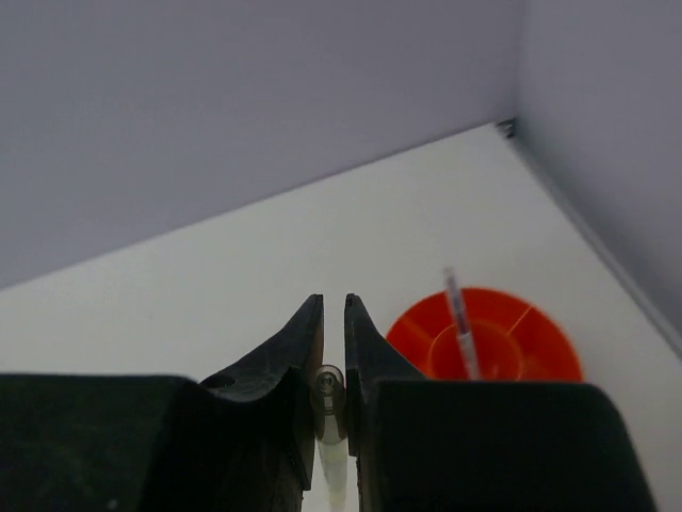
How far from the camera would you say the spot at pixel (435,288) is, in mm? 467
What's the range from the camera to the spot at pixel (5,358), in mm? 547
how far is it the spot at pixel (5,358) to the spot at pixel (436,271)
Answer in mm. 570
Which is farther from the spot the photo was taken from, the spot at pixel (436,271) or the spot at pixel (393,102)? spot at pixel (393,102)
What's the z-distance of the spot at pixel (659,386) from the camera, in mm? 358
